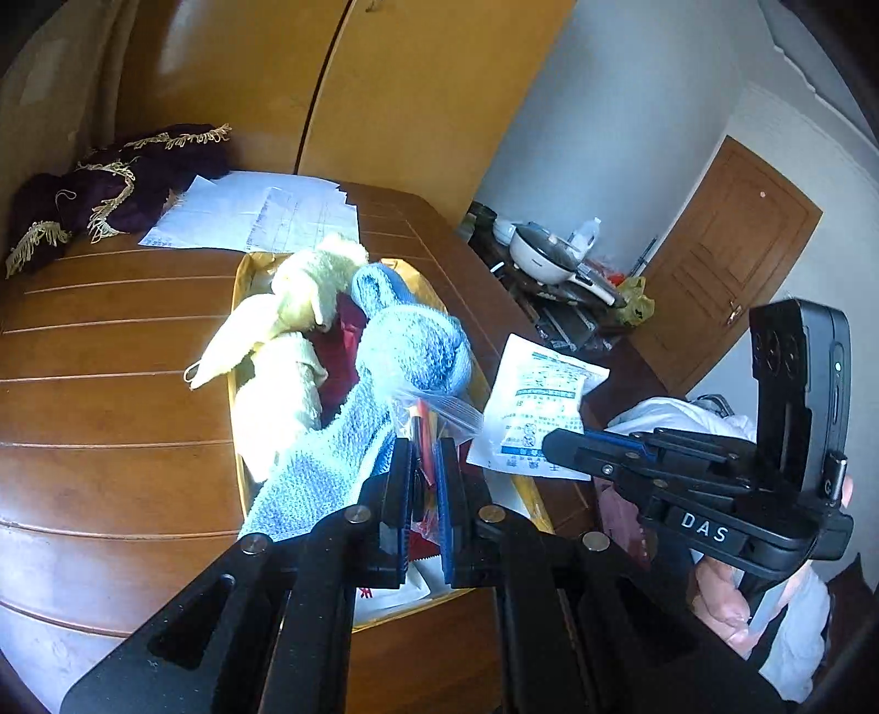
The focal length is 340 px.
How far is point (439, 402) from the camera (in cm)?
15.4
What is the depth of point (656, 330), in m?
2.270
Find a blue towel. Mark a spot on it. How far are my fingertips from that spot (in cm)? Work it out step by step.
Where the fingertips would meet: at (422, 448), depth ≈ 13.1 cm
Blue towel: at (377, 286), depth ≈ 20.9 cm
Ahead = object depth − fingertip depth = 20.9 − 13.1 = 7.8 cm
Right of the fingertips ≈ -2.9 cm
Down from the fingertips ≈ -8.1 cm
Distance = √(ahead² + right² + down²) = √(7.8² + (-2.9)² + (-8.1)²) = 11.6 cm
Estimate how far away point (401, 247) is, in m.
0.477
